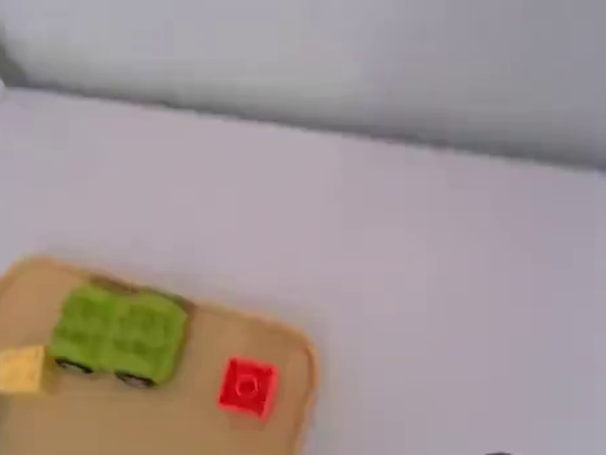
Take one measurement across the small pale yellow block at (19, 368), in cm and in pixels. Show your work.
Actual size: about 3.5 cm
Endpoints: (19, 347), (19, 395)
Size in the image = 395 - 347 = 48 px
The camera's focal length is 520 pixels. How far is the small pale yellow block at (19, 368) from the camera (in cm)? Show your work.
Distance from the camera = focal length * actual size / size in the image = 520 * 3.5 / 48 = 37.9 cm
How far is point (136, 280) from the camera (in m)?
0.404
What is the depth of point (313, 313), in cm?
35.9
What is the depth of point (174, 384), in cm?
35.9
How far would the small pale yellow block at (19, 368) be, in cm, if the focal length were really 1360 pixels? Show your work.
Distance from the camera = focal length * actual size / size in the image = 1360 * 3.5 / 48 = 99.2 cm
